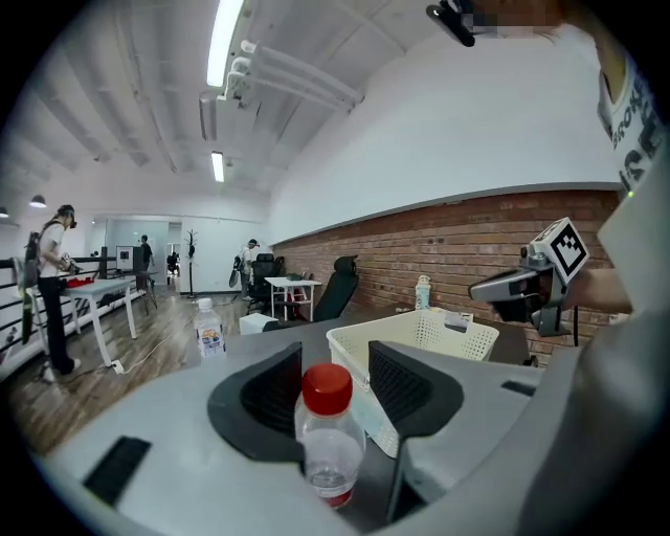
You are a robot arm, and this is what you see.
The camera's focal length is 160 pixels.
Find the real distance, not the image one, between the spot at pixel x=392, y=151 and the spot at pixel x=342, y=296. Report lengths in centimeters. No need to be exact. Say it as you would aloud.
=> one hundred nineteen centimetres
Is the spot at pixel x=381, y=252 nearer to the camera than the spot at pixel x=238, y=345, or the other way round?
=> the spot at pixel x=238, y=345
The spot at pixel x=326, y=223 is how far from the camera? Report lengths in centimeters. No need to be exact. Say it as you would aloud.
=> one hundred seventy-seven centimetres
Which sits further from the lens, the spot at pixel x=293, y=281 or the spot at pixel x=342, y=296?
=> the spot at pixel x=293, y=281
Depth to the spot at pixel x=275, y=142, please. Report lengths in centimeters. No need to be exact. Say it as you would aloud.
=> two hundred forty-one centimetres
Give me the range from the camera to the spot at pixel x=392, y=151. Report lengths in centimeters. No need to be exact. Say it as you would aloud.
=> one hundred one centimetres
